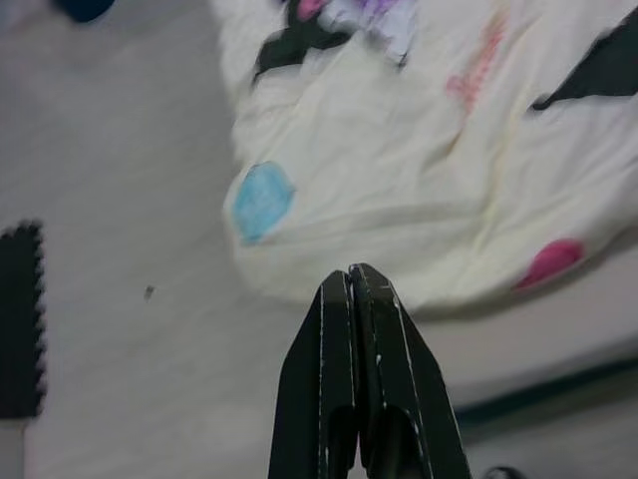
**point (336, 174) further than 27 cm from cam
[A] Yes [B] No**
A

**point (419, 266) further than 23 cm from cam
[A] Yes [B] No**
A

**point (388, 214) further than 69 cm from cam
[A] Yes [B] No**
B

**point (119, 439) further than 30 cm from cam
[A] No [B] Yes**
B

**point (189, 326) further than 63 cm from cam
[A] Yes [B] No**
A

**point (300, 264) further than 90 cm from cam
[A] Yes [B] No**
B

